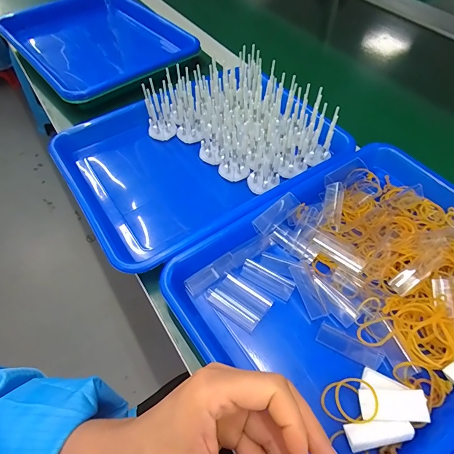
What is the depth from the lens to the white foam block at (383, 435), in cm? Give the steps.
Edges: (347, 439), (411, 424)
Physical span across the view ≈ 4.9 cm
Apparent span = sqrt((411 - 347)^2 + (439 - 424)^2) = 66 px
Focal length ≈ 330 px
Distance from the camera = focal length * physical span / apparent span = 330 * 4.9 / 66 = 24.5 cm
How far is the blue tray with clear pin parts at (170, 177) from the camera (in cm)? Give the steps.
Edges: (111, 262), (245, 182)
Physical span across the view ≈ 19.9 cm
Apparent span = sqrt((245 - 111)^2 + (262 - 182)^2) = 156 px
Distance from the camera = focal length * physical span / apparent span = 330 * 19.9 / 156 = 42.1 cm
